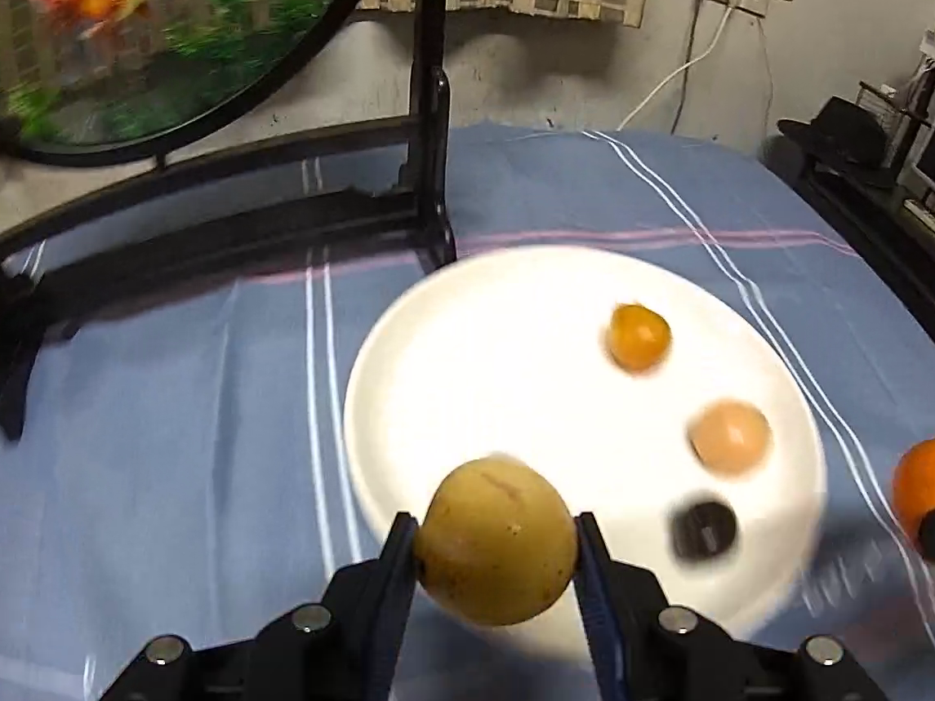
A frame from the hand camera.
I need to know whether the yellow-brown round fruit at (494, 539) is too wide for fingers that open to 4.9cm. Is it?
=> No
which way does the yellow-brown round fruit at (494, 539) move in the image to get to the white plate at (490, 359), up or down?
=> up
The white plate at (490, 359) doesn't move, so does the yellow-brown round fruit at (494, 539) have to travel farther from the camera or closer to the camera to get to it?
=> farther
